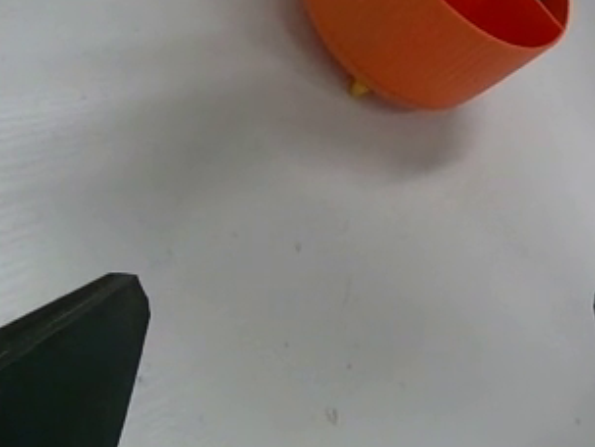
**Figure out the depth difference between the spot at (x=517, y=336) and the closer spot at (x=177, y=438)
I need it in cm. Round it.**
13 cm.

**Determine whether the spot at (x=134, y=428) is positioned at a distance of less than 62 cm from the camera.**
Yep.

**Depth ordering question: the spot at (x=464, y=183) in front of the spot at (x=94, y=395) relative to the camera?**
Nope.

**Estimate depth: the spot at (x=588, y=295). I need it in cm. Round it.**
50 cm.

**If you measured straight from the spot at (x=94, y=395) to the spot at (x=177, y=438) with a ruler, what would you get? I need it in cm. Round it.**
20 cm.

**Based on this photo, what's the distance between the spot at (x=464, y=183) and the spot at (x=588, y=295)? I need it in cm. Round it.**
12 cm.

